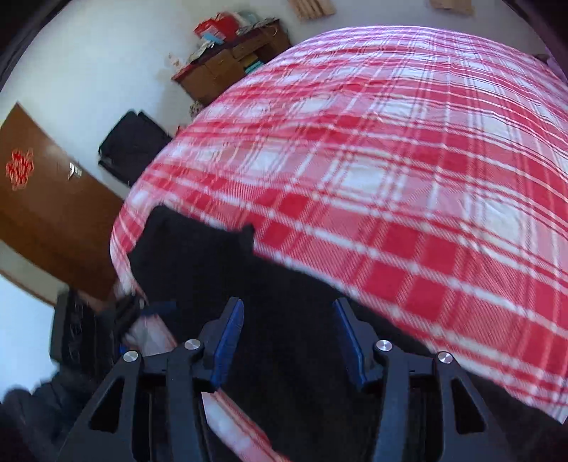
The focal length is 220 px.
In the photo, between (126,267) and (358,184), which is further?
(126,267)

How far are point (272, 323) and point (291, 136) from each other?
0.278 metres

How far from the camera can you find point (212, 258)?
24.8 cm

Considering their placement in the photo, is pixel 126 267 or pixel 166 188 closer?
pixel 126 267

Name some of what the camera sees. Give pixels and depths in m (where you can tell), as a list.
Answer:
- wooden dresser (231, 67): 1.384 m
- brown door (45, 213)
- pants (219, 270): 0.238 m
- black bag (131, 145): 1.436 m

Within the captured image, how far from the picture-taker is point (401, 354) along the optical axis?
0.222 feet

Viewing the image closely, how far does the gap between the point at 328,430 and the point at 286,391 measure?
51 mm

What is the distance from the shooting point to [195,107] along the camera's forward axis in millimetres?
1738

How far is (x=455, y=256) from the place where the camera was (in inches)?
5.67

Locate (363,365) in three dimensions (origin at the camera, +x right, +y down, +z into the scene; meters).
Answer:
(0.028, 0.044, 0.067)

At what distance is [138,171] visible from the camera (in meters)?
1.539

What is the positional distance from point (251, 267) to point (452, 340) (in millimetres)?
194

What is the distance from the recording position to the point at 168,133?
1.719m

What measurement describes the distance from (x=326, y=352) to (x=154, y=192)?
486mm

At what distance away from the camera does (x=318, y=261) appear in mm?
206

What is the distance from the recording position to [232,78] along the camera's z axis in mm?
1451

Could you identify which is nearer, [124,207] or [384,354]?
[384,354]

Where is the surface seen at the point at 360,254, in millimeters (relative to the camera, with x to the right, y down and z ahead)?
(67, 9, 190)
